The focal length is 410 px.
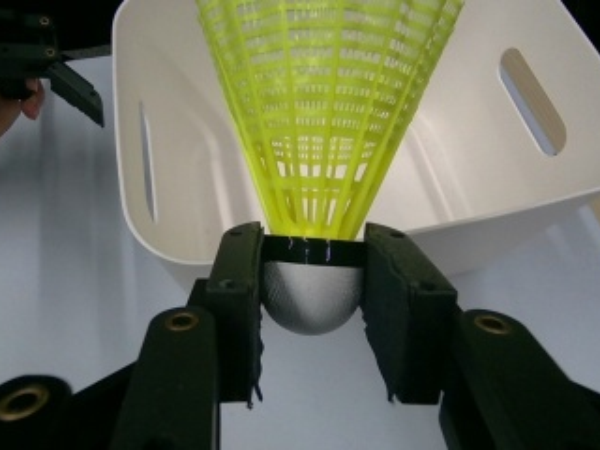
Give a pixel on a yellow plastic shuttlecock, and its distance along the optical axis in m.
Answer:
(323, 113), 0.086 m

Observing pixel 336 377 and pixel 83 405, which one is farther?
pixel 336 377

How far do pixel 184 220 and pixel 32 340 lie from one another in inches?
5.57

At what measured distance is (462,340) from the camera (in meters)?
0.07

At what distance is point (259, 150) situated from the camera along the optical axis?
0.303 feet

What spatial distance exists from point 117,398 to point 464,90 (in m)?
0.34

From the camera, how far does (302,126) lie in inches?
3.46

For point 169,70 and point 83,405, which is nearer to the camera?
point 83,405

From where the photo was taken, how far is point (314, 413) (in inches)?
11.10

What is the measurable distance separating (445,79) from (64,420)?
0.36 meters

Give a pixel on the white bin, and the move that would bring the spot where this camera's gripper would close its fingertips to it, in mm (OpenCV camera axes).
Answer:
(597, 120), offset (164, -64, 124)

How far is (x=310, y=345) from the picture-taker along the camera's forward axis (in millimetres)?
300

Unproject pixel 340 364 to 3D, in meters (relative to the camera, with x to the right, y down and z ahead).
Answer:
(0.028, 0.101, 0.297)

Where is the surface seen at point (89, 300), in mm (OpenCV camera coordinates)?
(-161, 58, 299)

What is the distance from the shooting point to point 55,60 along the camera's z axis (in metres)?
0.23

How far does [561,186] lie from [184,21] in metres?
0.26

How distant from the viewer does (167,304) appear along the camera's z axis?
0.30 metres

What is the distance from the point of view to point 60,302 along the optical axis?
11.65 inches

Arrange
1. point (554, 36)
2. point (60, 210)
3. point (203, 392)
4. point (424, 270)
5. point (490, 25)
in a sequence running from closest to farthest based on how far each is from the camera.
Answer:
point (203, 392)
point (424, 270)
point (554, 36)
point (490, 25)
point (60, 210)
